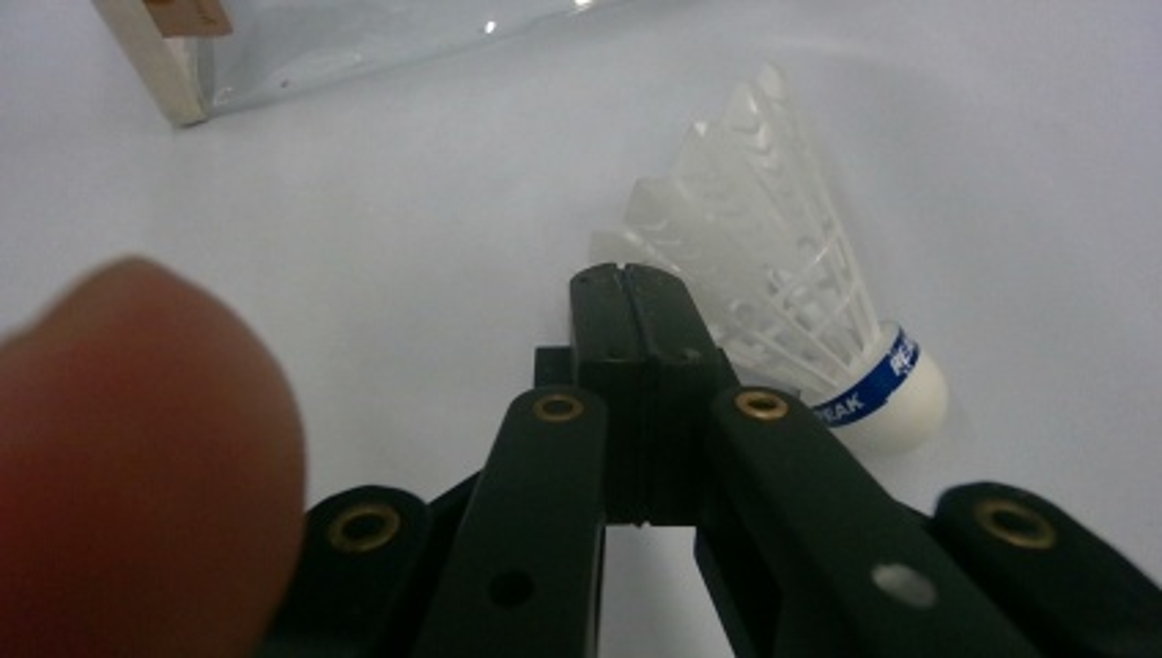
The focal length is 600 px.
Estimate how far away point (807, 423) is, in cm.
7.3
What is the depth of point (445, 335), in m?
0.15
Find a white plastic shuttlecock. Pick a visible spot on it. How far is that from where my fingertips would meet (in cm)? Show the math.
Where the fingertips would meet: at (627, 363), depth ≈ 11.2 cm
White plastic shuttlecock: at (733, 223), depth ≈ 13.8 cm
Ahead = object depth − fingertip depth = 13.8 − 11.2 = 2.6 cm
Right of the fingertips ≈ 2.7 cm
Down from the fingertips ≈ -3.1 cm
Straight-line distance = √(ahead² + right² + down²) = √(2.6² + 2.7² + (-3.1)²) = 4.9 cm
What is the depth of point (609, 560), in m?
0.13
